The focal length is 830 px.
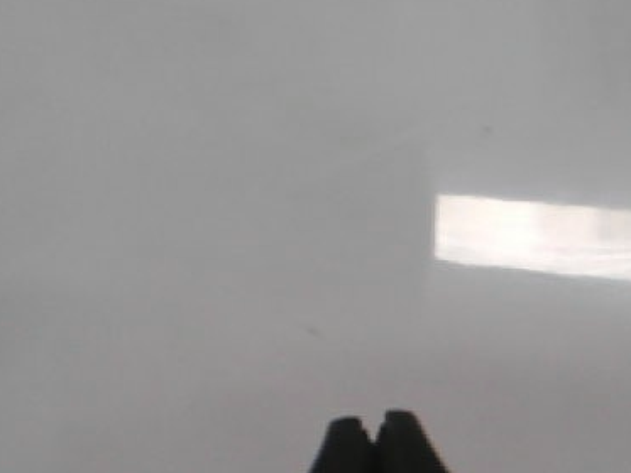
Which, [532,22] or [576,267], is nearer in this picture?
[576,267]

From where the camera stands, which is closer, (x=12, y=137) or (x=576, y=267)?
(x=576, y=267)

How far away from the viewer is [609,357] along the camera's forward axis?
18.0cm

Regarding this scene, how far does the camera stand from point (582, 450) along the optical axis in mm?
174

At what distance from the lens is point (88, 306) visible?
0.710ft

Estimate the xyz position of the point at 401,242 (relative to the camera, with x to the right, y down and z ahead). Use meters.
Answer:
(0.021, 0.001, 0.203)

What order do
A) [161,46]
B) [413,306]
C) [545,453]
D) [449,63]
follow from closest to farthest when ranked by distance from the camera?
[545,453] < [413,306] < [449,63] < [161,46]

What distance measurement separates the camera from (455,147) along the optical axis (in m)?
0.211

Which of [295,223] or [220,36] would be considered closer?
[295,223]

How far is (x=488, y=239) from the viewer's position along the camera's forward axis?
0.198m

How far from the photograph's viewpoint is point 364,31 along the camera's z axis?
23.5cm

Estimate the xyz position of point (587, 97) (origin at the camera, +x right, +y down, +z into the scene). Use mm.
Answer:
(70, -36, 210)

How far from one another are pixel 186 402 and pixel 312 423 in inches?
1.24

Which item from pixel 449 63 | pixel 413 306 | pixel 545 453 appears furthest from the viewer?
pixel 449 63

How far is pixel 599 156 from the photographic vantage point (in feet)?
0.660

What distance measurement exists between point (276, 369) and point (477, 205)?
0.208ft

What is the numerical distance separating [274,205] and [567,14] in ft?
0.312

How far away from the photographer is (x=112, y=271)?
21.9cm

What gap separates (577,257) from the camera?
0.627 ft

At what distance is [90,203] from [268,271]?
0.184ft

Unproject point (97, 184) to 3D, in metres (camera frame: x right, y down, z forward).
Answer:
(-0.059, -0.014, 0.232)

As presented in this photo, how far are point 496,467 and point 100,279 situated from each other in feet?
0.363

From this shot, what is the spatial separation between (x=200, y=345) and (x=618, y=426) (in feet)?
0.325
